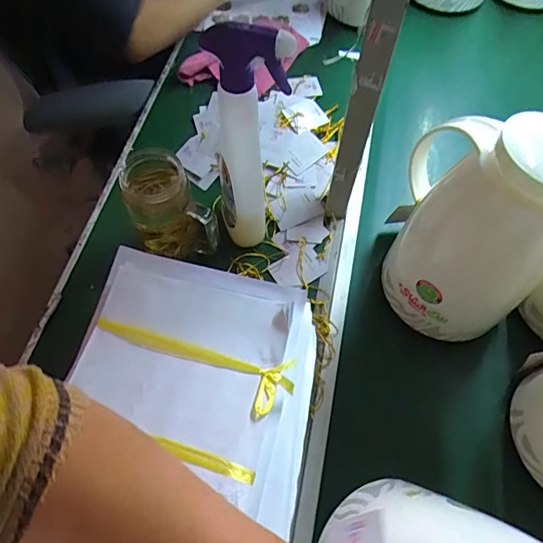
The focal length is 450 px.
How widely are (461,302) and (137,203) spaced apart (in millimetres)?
367

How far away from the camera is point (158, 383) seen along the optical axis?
0.416 m

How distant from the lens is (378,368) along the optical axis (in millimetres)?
550

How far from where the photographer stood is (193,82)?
31.50 inches

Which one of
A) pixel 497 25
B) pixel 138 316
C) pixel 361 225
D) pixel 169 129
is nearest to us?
pixel 138 316

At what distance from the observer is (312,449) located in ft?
1.628

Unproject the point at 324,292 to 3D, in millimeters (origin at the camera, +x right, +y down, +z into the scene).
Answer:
(70, 28, 590)

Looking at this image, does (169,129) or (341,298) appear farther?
(169,129)

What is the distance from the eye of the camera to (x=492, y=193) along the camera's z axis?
41.7cm

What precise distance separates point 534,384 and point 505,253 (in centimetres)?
17.0

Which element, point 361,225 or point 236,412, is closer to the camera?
point 236,412

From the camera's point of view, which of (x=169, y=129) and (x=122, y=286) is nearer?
(x=122, y=286)

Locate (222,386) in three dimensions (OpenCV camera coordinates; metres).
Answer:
(-0.046, 0.107, 0.416)

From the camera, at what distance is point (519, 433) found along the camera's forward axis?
49.9 centimetres

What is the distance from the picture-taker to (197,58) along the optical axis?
763mm

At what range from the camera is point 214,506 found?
267 millimetres

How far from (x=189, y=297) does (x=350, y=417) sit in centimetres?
23.4

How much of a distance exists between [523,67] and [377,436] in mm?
813

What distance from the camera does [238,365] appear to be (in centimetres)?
43.2

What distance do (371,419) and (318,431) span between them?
0.067m

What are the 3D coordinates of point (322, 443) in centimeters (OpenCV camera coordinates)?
(5.7, 19.2, 50.2)

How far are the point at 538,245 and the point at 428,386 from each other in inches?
8.46

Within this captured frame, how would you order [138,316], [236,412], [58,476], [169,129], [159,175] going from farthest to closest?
1. [169,129]
2. [159,175]
3. [138,316]
4. [236,412]
5. [58,476]
